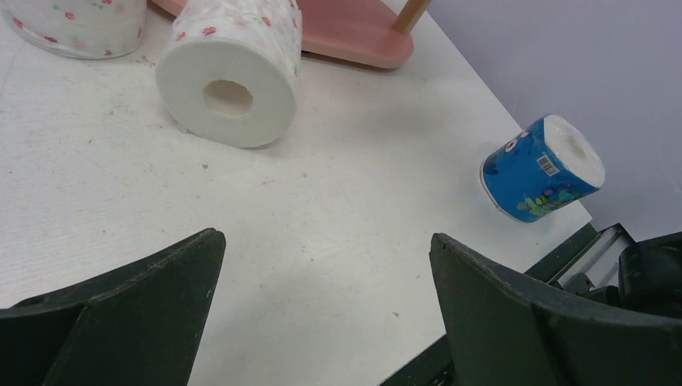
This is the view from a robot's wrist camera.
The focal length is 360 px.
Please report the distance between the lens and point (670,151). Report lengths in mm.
542 millimeters.
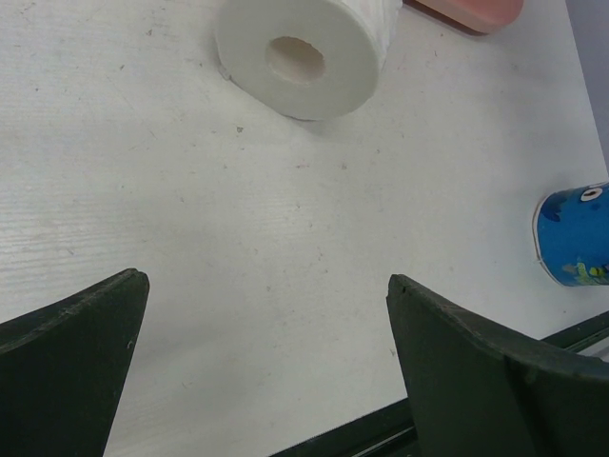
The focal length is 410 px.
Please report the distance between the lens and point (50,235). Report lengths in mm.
216 millimeters.
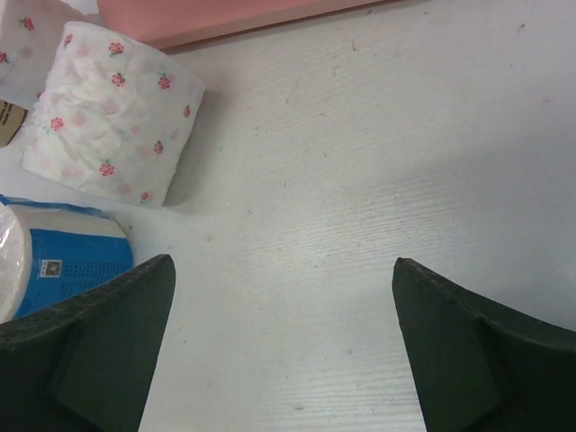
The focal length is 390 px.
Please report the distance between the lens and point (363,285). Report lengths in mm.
271 millimeters.
